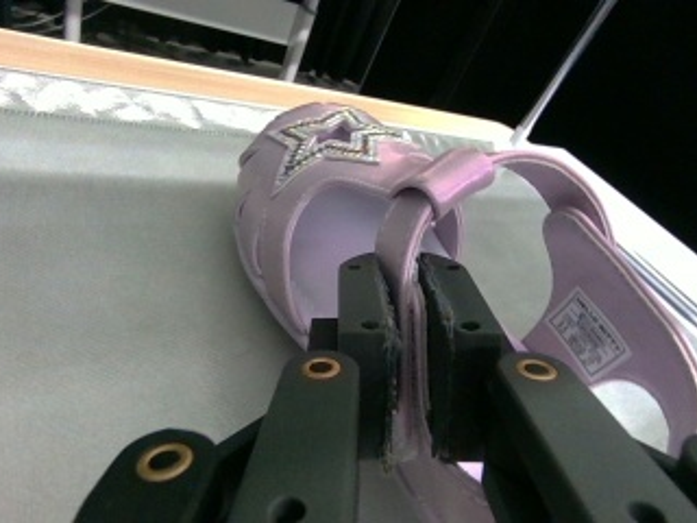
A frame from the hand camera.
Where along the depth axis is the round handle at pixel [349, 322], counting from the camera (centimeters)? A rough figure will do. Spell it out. Round handle not found.
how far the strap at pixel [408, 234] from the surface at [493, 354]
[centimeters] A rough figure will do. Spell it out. Three centimetres.
